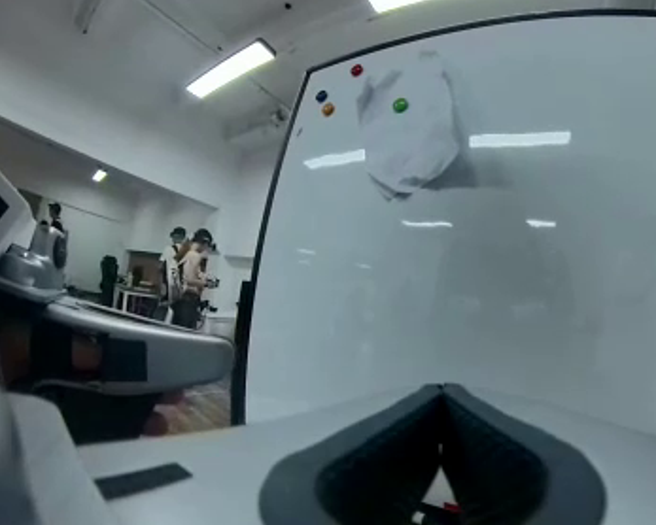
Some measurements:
Operator: Is pixel (420, 97) nearer the camera than the board near (586, 255) is? Return a boolean.
Robot: False
Operator: quick q: pixel (271, 399) under 30 cm from the cam? Return a boolean.
Robot: False
Operator: Say which is more distant from the camera: pixel (634, 55) or pixel (310, 21).
Robot: Pixel (310, 21)
Operator: Tell me the distance from the camera to pixel (611, 274). In centimetres, please.
Robot: 24 cm
Operator: What depth does the camera see pixel (630, 33) at? In centimetres, please.
Robot: 22 cm
